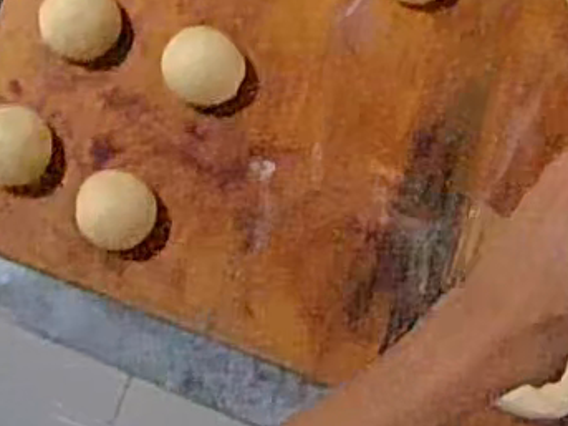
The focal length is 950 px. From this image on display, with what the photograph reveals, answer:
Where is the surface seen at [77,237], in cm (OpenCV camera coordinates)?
(-12.5, 1.5, 59.1)

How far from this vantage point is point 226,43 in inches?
22.72

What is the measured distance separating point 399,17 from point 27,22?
0.230 m

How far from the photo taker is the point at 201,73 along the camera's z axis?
0.576m

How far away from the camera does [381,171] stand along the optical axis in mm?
570

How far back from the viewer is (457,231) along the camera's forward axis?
56.3 cm

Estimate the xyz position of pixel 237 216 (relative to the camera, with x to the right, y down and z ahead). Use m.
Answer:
(-0.027, 0.002, 0.578)

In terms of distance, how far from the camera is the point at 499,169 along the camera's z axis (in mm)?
564

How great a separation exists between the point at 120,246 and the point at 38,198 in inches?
2.33

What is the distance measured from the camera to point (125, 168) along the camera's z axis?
58.6cm

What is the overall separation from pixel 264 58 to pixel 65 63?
12.1cm

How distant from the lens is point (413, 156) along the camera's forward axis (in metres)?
0.569

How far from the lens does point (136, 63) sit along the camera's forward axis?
0.588 metres

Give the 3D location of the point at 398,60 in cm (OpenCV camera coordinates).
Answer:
(6.9, -9.2, 57.1)

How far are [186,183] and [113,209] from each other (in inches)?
1.82

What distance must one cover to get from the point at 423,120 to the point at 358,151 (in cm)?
4.3

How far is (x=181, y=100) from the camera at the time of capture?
579mm

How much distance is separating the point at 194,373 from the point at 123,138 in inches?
5.83
